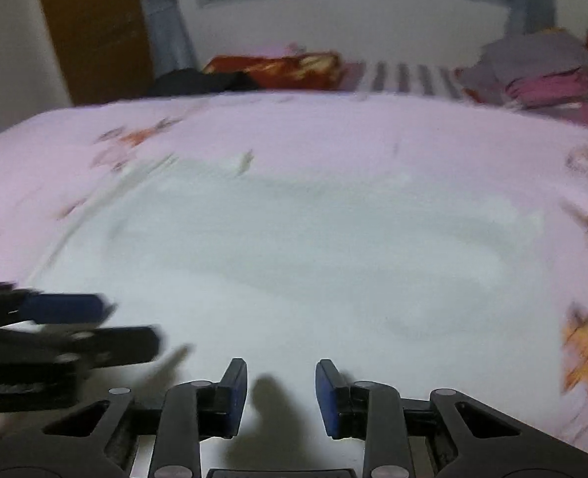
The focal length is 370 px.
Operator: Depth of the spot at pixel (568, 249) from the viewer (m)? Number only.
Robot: 0.246
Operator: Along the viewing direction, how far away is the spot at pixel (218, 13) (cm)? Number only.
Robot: 176.6
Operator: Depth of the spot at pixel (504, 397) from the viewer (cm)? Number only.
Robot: 16.5
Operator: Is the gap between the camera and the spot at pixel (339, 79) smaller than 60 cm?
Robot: no
